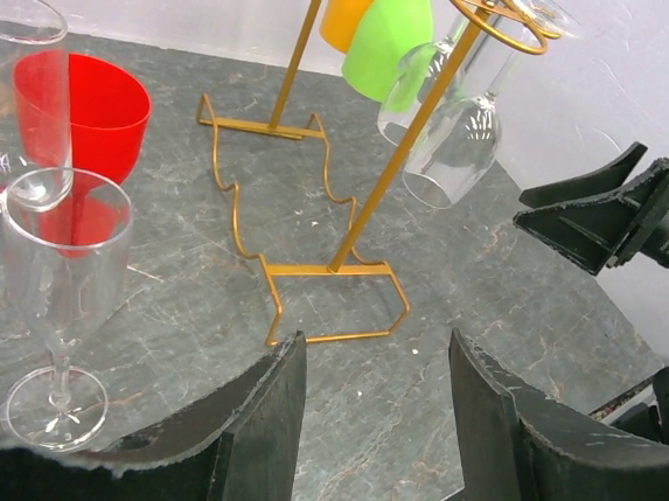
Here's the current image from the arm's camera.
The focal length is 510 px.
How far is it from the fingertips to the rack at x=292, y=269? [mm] It measures 367 millimetres.
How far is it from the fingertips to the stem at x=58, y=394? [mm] It measures 316 millimetres.
